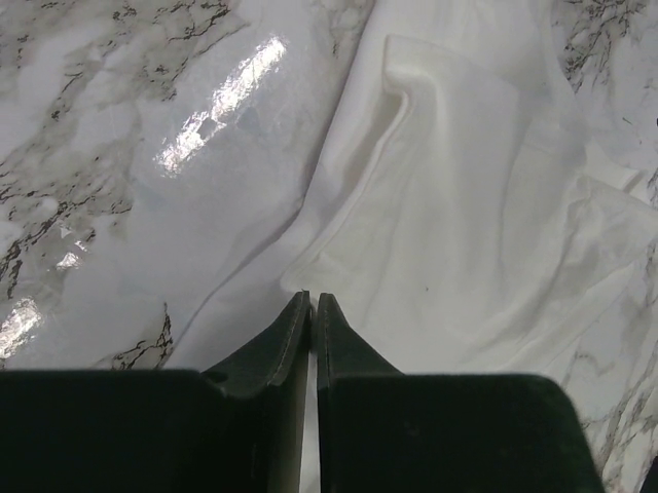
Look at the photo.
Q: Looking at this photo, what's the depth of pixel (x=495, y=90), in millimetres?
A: The camera is 207 millimetres from pixel (x=495, y=90).
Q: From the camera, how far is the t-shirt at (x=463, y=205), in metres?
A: Somewhere near 0.211 metres.
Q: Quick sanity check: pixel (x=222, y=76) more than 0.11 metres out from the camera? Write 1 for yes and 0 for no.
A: 1
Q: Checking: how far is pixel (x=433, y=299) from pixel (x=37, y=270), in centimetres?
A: That's roughly 17.1 centimetres.
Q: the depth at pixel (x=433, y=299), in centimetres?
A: Looks like 20.8 centimetres.
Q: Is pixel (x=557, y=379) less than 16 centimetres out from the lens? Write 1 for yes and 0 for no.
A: 0
